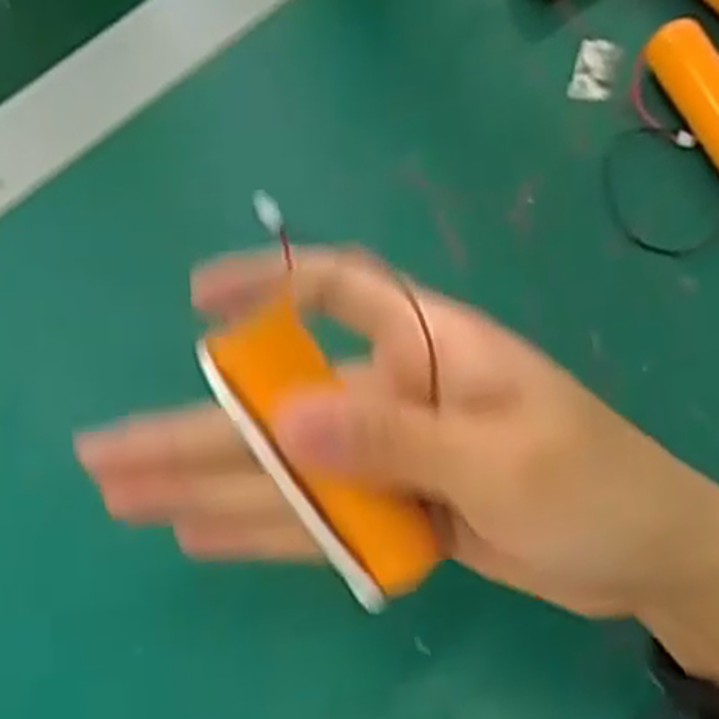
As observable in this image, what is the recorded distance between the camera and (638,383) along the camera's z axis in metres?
0.333

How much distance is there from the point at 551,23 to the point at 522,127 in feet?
0.165

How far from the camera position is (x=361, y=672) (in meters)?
0.306

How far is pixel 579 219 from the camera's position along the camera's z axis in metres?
0.362

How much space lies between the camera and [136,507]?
24.9 cm

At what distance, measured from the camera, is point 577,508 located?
22.2 cm

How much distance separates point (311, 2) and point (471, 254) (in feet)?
0.427

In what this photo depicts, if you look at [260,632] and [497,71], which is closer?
[260,632]

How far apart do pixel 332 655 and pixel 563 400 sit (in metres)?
0.124

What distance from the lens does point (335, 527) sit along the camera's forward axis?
236mm

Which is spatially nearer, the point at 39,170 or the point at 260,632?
the point at 260,632

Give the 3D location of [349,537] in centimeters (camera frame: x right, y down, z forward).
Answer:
(-0.2, 4.0, 23.7)

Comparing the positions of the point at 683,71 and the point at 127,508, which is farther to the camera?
the point at 683,71

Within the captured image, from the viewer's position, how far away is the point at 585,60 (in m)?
0.395

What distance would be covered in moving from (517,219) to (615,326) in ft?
0.175

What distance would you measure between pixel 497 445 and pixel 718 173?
190 mm

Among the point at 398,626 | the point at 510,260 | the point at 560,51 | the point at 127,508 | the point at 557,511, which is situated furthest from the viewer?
the point at 560,51

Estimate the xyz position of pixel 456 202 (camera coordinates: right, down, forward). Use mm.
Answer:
(35, -56, 376)

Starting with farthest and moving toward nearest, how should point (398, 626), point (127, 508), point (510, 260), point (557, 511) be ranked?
point (510, 260), point (398, 626), point (127, 508), point (557, 511)

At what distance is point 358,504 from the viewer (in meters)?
0.235

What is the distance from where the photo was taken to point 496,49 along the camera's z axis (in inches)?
15.97

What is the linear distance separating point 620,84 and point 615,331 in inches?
3.97

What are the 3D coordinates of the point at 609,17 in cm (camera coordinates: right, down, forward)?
(9.6, -13.0, 40.1)
